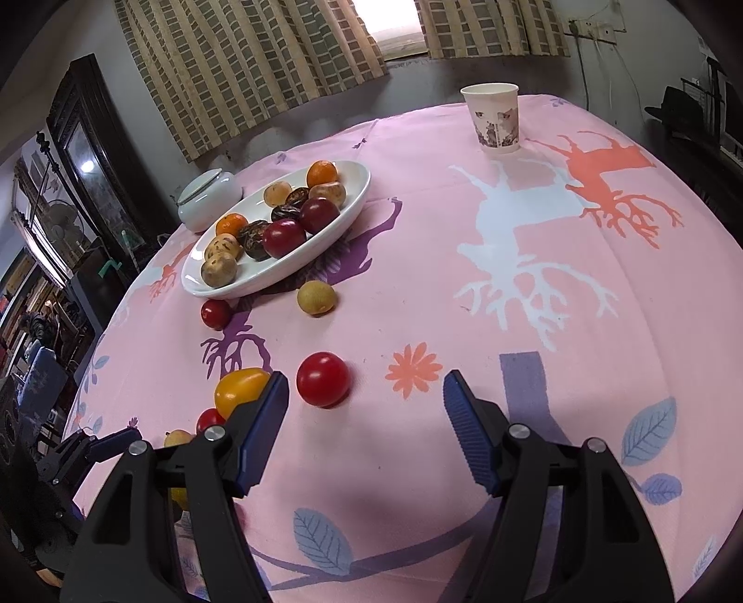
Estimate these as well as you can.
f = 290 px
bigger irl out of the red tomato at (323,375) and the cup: the cup
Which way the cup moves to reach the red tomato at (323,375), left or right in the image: left.
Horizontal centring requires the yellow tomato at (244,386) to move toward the right.
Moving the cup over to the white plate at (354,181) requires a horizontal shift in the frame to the left.
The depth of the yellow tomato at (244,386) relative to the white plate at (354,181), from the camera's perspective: closer.
